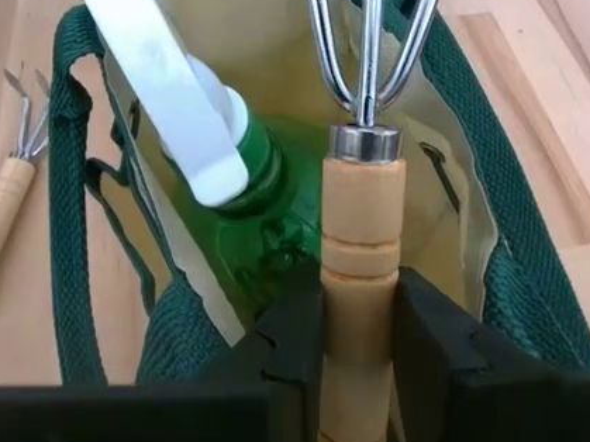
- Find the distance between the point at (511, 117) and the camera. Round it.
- approximately 12 in
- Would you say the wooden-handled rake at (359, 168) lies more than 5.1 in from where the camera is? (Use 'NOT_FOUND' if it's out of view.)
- no
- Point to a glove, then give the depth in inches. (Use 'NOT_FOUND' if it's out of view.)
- NOT_FOUND
